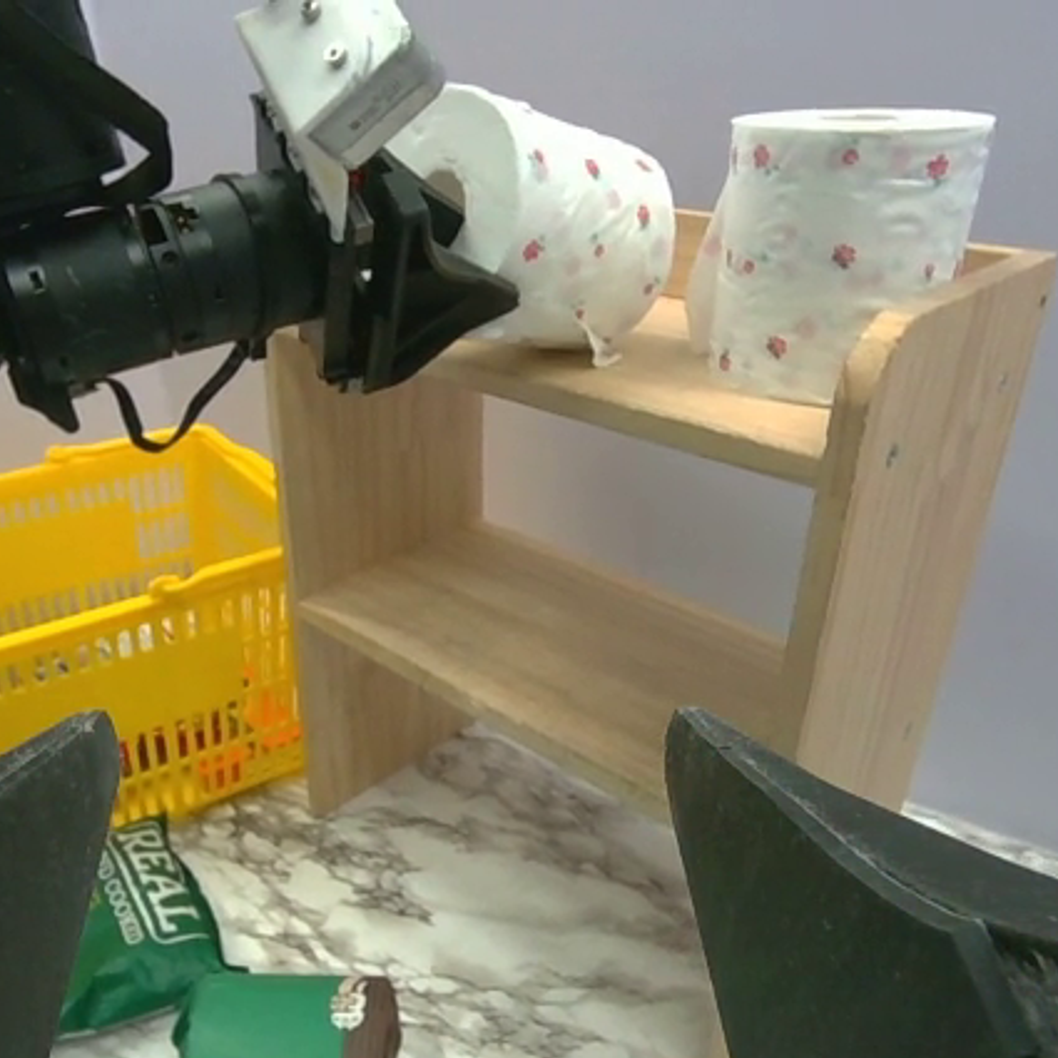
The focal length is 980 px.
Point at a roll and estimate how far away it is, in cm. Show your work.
Pixel: (847, 205)
Endpoints: (712, 215), (954, 273)
Span in the image = √((954 - 712)² + (273 - 215)²) = 249 px
Physical span ≈ 10.9 cm
Depth = focal length × physical span / span in the image = 980 × 10.9 / 249 = 42.9 cm
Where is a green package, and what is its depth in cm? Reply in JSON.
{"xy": [287, 1056], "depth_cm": 52.6}
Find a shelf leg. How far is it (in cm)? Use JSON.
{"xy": [382, 471], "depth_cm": 74.4}
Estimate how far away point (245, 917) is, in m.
0.74
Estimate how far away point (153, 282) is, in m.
0.34
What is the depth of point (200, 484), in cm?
99.6
